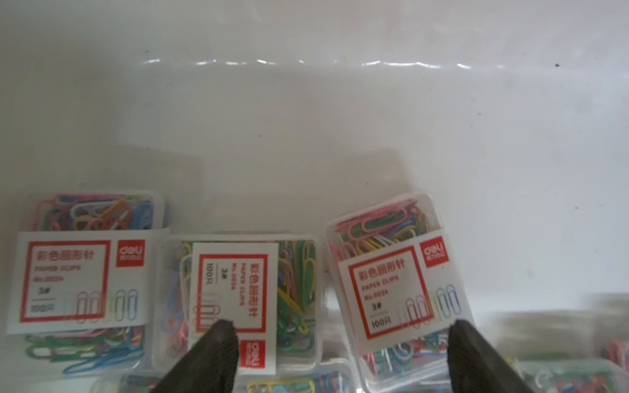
Depth of the point at (15, 315) from the viewer?
A) 6.6 cm
B) 13.5 cm
B)

Not the pixel distance, the real one: how far is the point at (178, 307) from the point at (203, 181)?
A) 5.4 cm
B) 2.6 cm
C) 3.7 cm
A)

which of the point at (203, 181) and the point at (509, 374) does the camera see from farther away
A) the point at (509, 374)
B) the point at (203, 181)
B)

i need the depth for the point at (415, 324)
A) 13.3 cm
B) 28.1 cm
C) 9.2 cm
D) 19.3 cm
A)

Looking at this photo, what's the depth of the point at (111, 377)?
A) 25.4 cm
B) 14.9 cm
B)

How far is it from the point at (509, 374) over to the point at (191, 60)?
A) 11.5 cm
B) 17.2 cm
B)

